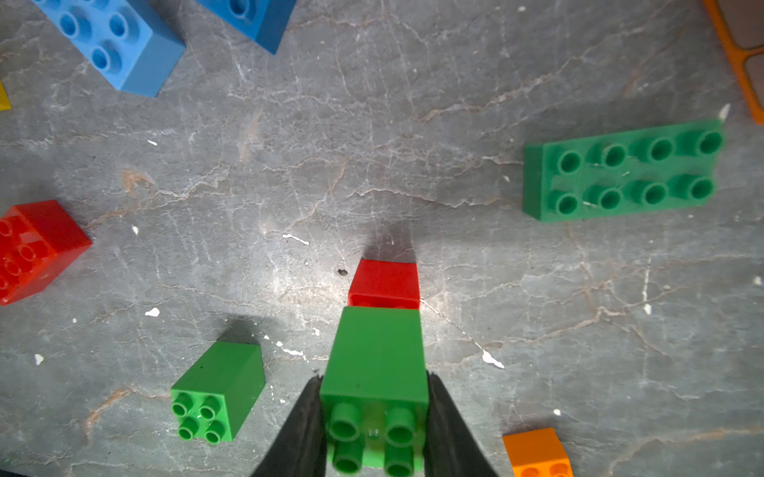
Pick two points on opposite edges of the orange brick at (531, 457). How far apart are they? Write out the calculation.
Actual size ≈ 3.1 cm
Edge pixels: (510, 461), (564, 451)
Apparent size = √((564 - 510)² + (461 - 451)²) = 55 px
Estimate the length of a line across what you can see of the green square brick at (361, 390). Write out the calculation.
Actual size ≈ 3.2 cm
Edge pixels: (320, 389), (428, 394)
Apparent size = √((428 - 320)² + (394 - 389)²) = 108 px
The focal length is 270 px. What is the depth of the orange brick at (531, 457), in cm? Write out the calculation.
Depth = focal length · actual size / apparent size = 270 · 3.1 / 55 = 15.2 cm
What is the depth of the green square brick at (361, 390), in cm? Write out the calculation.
Depth = focal length · actual size / apparent size = 270 · 3.2 / 108 = 8.0 cm
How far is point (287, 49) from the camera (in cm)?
12.7
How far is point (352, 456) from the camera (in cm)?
7.9
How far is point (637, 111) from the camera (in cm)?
11.9
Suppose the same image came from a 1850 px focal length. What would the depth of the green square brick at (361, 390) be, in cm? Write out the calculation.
Depth = focal length · actual size / apparent size = 1850 · 3.2 / 108 = 54.8 cm
